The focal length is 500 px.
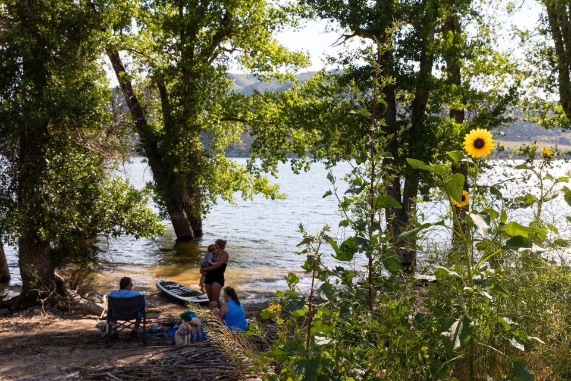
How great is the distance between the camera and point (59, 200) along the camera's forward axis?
34.3 feet

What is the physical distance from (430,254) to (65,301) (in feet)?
33.4

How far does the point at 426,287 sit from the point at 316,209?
45.6 metres

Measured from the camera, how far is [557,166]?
53.6ft

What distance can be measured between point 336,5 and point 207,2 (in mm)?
5618

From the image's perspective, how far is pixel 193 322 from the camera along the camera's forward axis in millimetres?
8062

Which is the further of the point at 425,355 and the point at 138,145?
the point at 138,145

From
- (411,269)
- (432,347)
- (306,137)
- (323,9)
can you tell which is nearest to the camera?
(432,347)

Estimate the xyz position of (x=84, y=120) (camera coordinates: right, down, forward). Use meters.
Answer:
(-4.28, -1.49, 10.73)

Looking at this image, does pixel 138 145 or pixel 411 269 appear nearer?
pixel 411 269

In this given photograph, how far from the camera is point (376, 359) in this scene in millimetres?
2461

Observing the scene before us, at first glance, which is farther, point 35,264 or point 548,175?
point 35,264

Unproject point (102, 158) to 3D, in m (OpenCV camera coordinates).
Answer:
(-4.39, -0.78, 12.04)

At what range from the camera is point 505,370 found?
2.61 m

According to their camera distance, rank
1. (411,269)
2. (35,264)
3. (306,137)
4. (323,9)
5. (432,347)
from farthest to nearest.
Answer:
1. (306,137)
2. (323,9)
3. (35,264)
4. (411,269)
5. (432,347)

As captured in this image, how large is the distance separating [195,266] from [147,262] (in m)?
2.18

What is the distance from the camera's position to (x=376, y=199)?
9.46 ft

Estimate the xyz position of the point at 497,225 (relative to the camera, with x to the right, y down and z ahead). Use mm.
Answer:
(1041, 171, 2471)

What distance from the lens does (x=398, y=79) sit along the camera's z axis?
12906 millimetres

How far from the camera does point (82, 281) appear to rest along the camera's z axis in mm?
11977

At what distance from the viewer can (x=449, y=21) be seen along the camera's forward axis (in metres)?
15.4

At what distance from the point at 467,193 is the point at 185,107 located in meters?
16.2

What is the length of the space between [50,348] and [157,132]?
39.0ft
